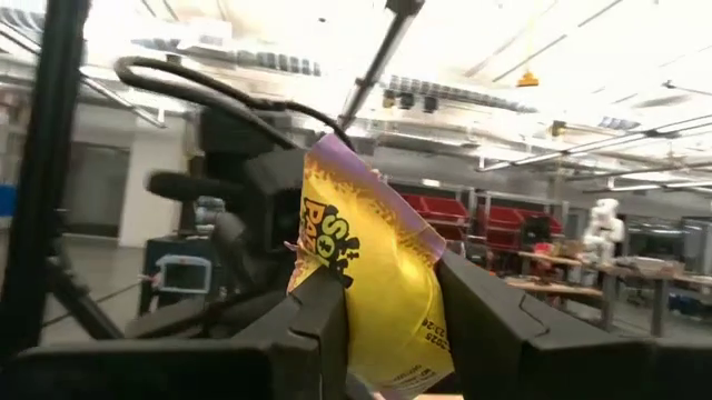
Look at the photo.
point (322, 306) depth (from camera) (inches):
3
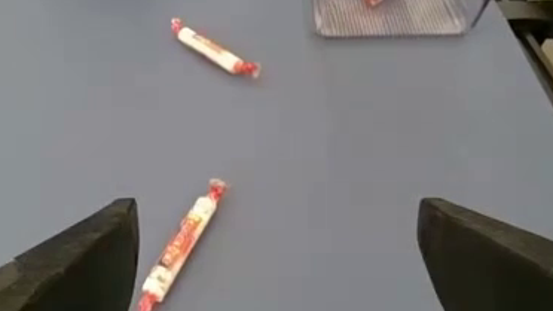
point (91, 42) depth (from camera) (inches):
15
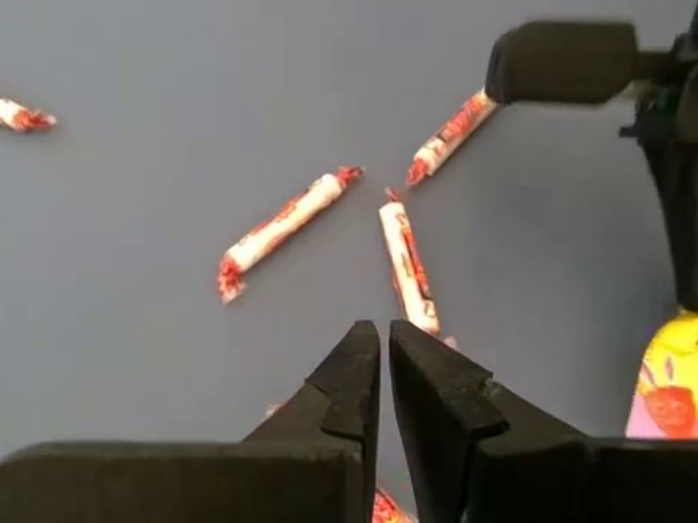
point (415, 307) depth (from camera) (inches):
8
